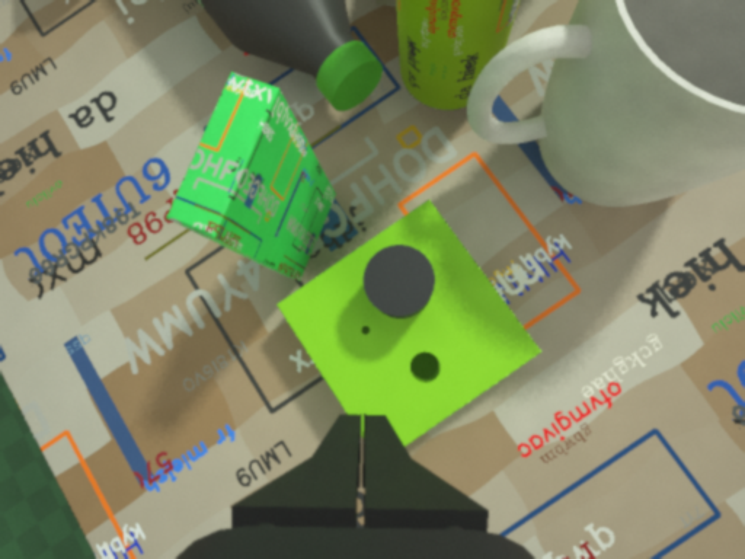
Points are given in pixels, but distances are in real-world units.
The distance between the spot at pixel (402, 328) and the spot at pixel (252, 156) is 10.5 centimetres.
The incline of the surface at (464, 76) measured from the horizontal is 90°.
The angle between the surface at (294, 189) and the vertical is 0°.
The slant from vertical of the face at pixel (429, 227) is 90°.
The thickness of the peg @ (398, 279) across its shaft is 2.9 centimetres.
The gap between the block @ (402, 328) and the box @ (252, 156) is 0.9 centimetres.
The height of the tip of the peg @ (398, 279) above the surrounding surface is 2.7 centimetres.
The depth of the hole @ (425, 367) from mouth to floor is 2.0 centimetres.
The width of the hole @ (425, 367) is 1.4 centimetres.
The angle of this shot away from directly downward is 9°.
